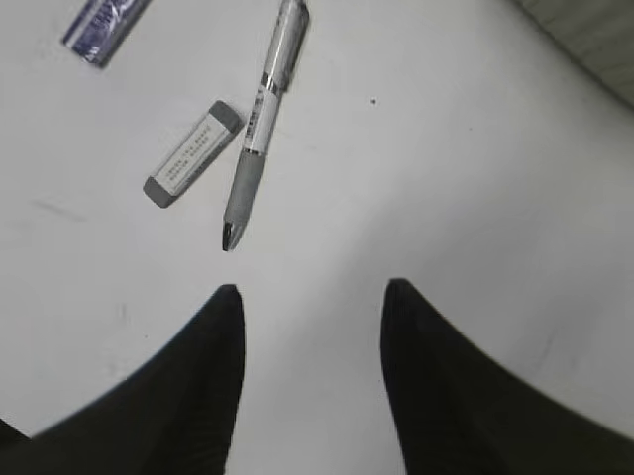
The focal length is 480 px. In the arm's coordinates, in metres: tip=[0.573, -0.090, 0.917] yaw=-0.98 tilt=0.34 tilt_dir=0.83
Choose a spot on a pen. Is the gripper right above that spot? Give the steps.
Pen: pixel (293, 15)
Spot straight below the gripper: (331, 242)
Offset right in the image ≈ -0.021 m
Offset up in the image ≈ 0.119 m
Image right, in the arm's axes = (cos(yaw), sin(yaw)) = (cos(-0.98), sin(-0.98)) = (0.557, -0.830)
Image up, in the arm's axes = (-sin(yaw), cos(yaw)) = (0.830, 0.557)
Move = offset right · image right + offset up · image up = -0.021 · (0.557, -0.830) + 0.119 · (0.830, 0.557) = (0.087, 0.084) m
Goal = tip + move = (0.573, -0.090) + (0.087, 0.084) = (0.660, -0.006) m
Length of the move = √(0.087² + 0.084²) = 0.121 m
Lined up (within 0.02 m)? 0.121 ≥ 0.02, so no
